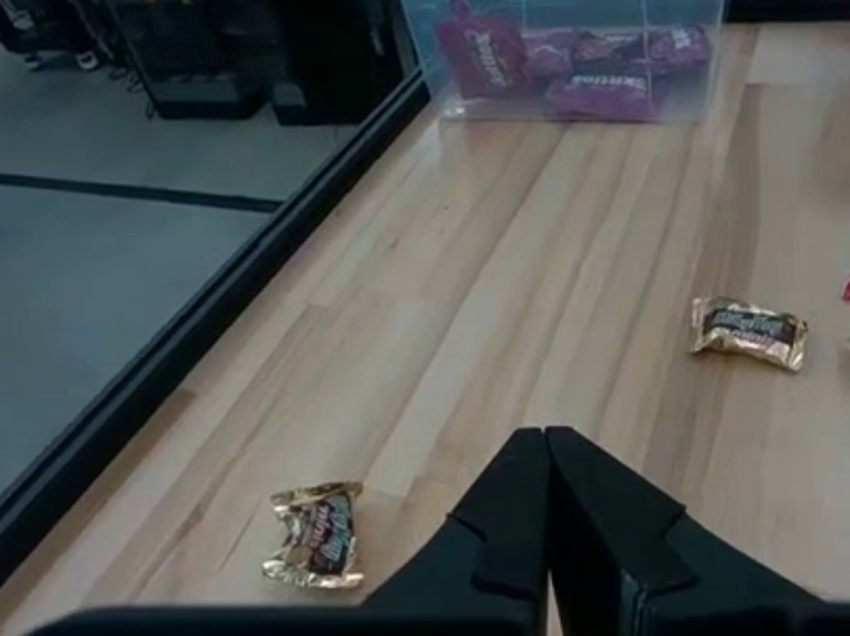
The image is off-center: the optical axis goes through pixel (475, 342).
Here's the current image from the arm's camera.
1. How far and in which direction is the purple packet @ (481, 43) from the gripper's fingertips? Give it as x, y, z in centimeters using camera axes x right, y down, z forward.
(-0.5, -23.5, 38.0)
